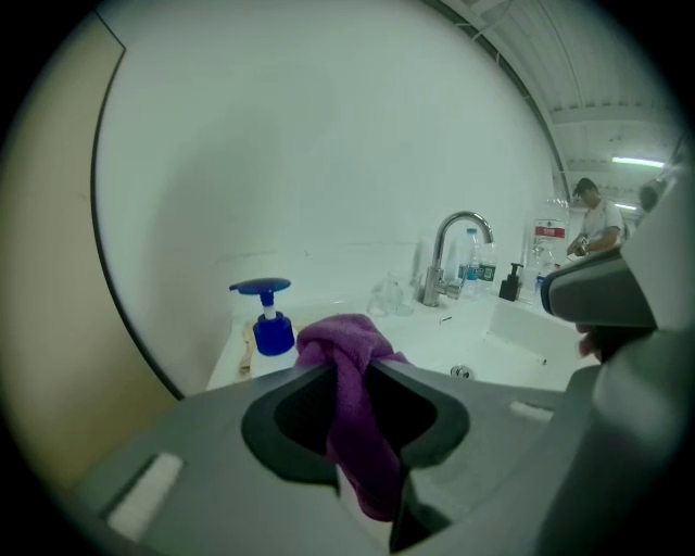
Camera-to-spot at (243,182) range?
268mm

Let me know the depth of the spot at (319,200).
334mm

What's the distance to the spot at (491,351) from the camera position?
408mm

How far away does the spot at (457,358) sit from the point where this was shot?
399mm

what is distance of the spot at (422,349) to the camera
376mm

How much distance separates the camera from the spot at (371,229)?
396mm

